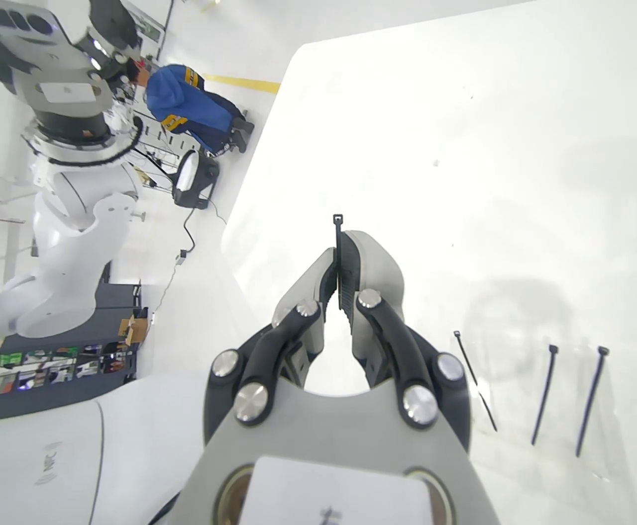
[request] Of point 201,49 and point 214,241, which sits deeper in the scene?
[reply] Point 201,49
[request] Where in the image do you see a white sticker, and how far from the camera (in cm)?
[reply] 343,484, 5 centimetres
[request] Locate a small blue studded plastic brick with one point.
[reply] This photo doesn't show any small blue studded plastic brick.
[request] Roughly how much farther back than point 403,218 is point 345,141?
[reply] ~10 centimetres
